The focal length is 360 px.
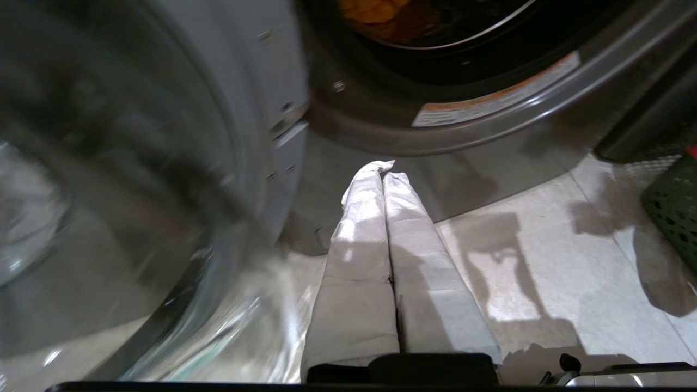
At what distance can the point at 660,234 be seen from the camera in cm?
72.5

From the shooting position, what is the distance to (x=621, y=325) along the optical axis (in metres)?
0.64

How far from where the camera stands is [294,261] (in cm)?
75.3

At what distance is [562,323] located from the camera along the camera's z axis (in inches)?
25.19

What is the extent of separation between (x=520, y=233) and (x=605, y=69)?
0.34m

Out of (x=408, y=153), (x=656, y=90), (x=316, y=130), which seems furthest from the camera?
(x=656, y=90)

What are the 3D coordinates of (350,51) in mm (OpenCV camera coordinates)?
(0, -154, 363)

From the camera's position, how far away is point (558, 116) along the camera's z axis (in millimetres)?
559

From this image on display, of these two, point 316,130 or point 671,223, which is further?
point 671,223

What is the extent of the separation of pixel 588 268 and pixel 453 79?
485 mm

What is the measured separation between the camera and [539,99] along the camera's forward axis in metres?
0.52

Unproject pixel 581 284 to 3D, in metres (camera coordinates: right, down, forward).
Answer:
(0.440, 0.158, 0.673)

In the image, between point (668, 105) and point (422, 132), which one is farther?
point (668, 105)

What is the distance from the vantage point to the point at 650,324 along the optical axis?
2.098 feet

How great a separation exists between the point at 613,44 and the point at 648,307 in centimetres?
48.8

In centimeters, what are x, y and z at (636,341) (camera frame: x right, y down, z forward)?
(50.7, 24.8, 62.6)

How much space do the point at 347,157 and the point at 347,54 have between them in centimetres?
13.9

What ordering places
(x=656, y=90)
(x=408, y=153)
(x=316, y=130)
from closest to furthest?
(x=316, y=130), (x=408, y=153), (x=656, y=90)

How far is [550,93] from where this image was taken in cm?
51.9

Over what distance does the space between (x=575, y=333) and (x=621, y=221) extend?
0.28 m

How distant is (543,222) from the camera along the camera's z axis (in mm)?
740

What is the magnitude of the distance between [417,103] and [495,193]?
13.88 inches

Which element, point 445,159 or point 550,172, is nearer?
point 445,159
